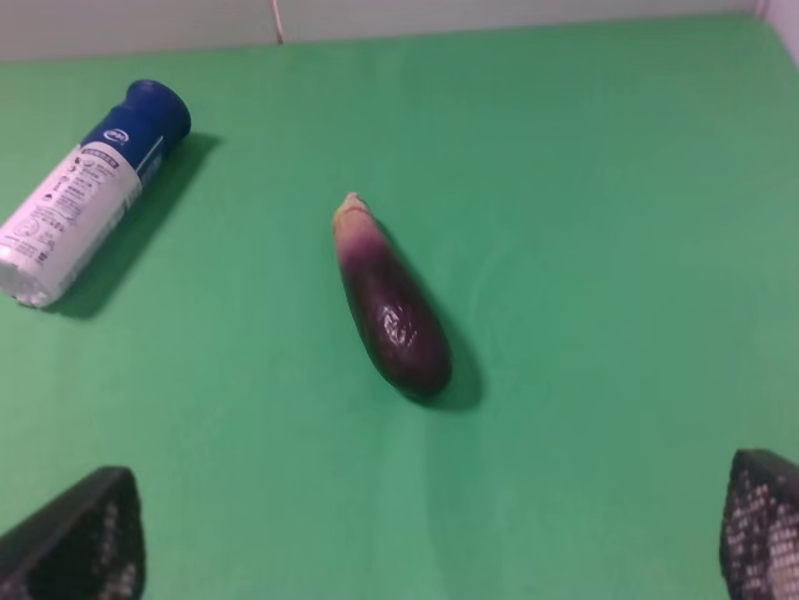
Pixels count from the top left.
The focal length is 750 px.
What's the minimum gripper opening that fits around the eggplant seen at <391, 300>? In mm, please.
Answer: approximately 40 millimeters
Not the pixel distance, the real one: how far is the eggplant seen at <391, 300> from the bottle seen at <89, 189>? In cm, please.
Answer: approximately 20.4 centimeters
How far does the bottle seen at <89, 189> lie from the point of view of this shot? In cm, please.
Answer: approximately 46.0 centimeters
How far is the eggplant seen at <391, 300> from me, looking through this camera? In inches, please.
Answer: approximately 15.8 inches
